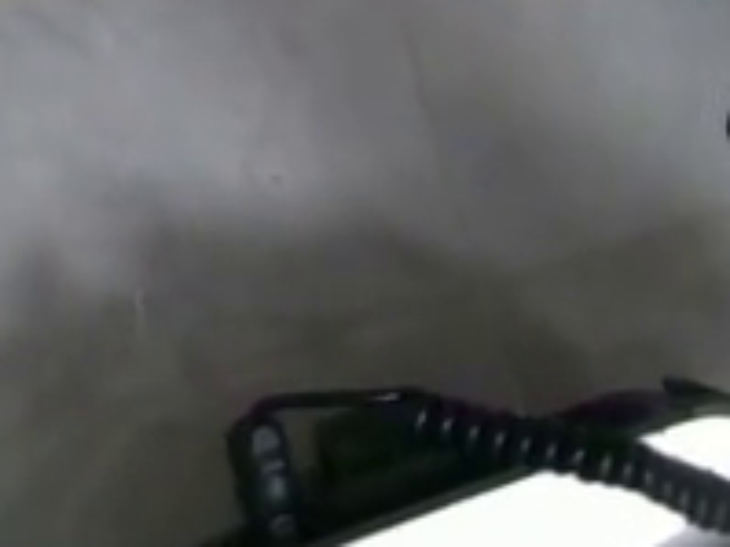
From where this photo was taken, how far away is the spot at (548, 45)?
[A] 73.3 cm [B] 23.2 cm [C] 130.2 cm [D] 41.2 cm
[A] 73.3 cm
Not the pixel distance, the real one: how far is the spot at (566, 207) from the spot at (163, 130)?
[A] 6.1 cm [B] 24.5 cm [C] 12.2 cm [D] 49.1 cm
[B] 24.5 cm
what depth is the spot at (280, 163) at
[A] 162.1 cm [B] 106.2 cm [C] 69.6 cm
[C] 69.6 cm
